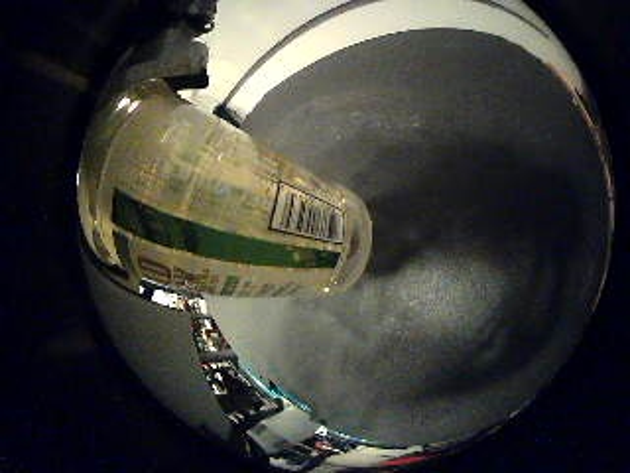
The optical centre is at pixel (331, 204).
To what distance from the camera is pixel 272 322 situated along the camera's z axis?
159mm

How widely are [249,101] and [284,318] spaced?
39.92 inches

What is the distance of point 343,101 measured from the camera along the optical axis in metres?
0.244

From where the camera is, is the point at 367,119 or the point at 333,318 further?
the point at 367,119

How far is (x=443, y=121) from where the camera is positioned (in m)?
0.143

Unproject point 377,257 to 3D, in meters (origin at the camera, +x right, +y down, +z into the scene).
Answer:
(0.031, 0.054, 0.132)

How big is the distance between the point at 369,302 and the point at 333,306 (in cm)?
4.0

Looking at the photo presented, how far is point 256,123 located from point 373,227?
571 millimetres

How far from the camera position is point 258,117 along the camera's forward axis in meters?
0.485

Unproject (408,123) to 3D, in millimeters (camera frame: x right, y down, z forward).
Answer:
(80, -96, 165)

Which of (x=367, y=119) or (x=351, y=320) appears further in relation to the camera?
(x=367, y=119)

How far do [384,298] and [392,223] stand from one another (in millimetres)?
70

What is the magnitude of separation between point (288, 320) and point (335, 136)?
0.267 meters

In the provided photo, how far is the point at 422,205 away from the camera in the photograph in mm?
129

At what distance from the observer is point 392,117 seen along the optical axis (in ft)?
0.587

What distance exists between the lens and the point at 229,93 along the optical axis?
0.599m

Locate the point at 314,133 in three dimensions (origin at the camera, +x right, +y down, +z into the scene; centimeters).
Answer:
(-5.4, -11.9, 24.8)

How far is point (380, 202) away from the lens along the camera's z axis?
0.491 ft

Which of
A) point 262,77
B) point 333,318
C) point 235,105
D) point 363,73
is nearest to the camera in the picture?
point 333,318

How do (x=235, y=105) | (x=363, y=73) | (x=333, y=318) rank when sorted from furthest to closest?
1. (x=235, y=105)
2. (x=363, y=73)
3. (x=333, y=318)

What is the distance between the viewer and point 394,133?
16.9cm

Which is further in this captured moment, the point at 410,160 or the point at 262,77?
the point at 262,77

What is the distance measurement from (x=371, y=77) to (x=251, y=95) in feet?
2.539
